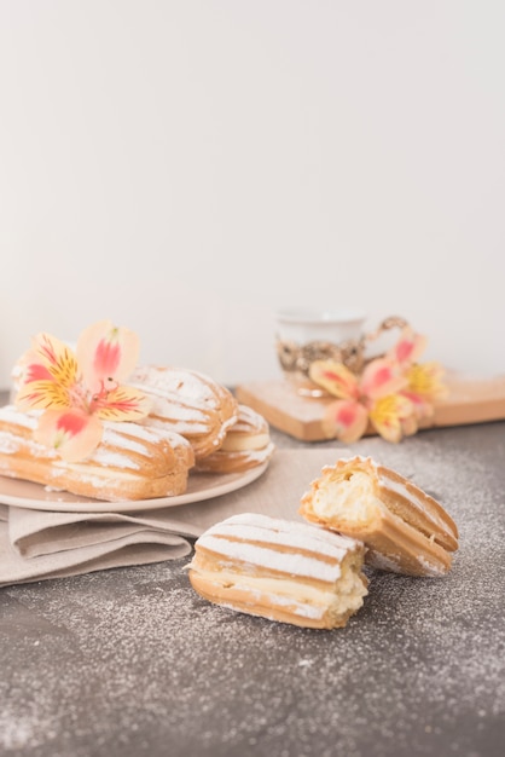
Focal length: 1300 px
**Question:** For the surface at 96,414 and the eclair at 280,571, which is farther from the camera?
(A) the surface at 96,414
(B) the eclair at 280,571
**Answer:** (A) the surface at 96,414

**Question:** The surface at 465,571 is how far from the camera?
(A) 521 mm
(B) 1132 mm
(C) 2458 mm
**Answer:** (A) 521 mm

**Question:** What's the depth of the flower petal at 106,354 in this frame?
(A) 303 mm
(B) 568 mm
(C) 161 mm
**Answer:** (B) 568 mm

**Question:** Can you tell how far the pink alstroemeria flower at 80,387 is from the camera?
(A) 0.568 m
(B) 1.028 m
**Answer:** (A) 0.568 m

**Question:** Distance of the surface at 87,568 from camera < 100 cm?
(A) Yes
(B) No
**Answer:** (A) Yes

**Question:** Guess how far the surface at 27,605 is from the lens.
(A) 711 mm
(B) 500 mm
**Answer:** (B) 500 mm

